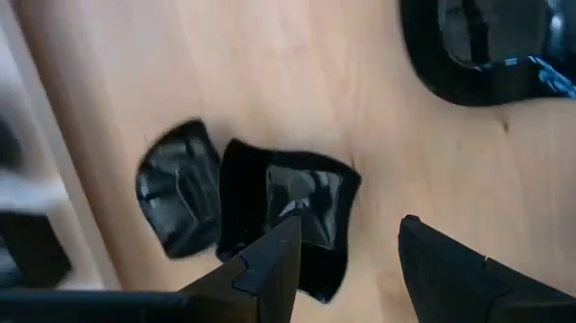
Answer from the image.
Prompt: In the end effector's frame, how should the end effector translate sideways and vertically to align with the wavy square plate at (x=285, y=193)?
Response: The gripper should go 2.7 cm left and 2.3 cm down.

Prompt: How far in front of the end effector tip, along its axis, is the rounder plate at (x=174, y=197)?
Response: 10.0 cm.

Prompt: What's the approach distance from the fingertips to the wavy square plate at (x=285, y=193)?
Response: Around 8.8 cm forward.

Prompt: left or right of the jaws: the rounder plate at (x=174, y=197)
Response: I'm going with left.

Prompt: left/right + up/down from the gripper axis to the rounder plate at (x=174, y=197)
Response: The sideways and vertical offset from the gripper's axis to the rounder plate at (x=174, y=197) is 10.5 cm left and 3.1 cm down.

